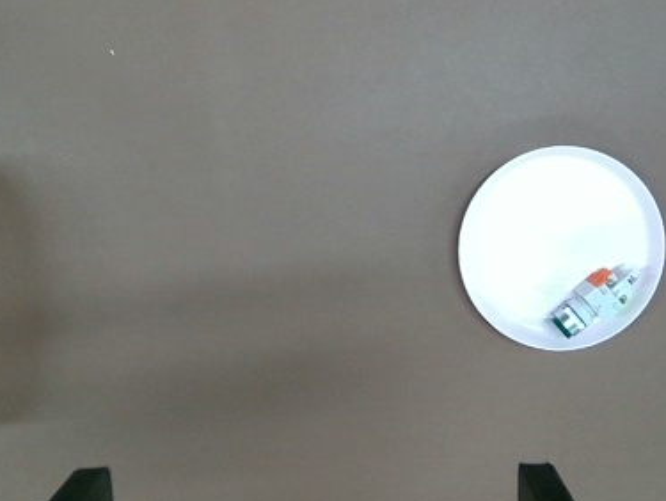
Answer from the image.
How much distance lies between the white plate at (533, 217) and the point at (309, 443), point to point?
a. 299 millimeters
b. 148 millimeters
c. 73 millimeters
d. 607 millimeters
a
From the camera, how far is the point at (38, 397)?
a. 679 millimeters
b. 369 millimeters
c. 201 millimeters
a
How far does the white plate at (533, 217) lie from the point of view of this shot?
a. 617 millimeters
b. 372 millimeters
a
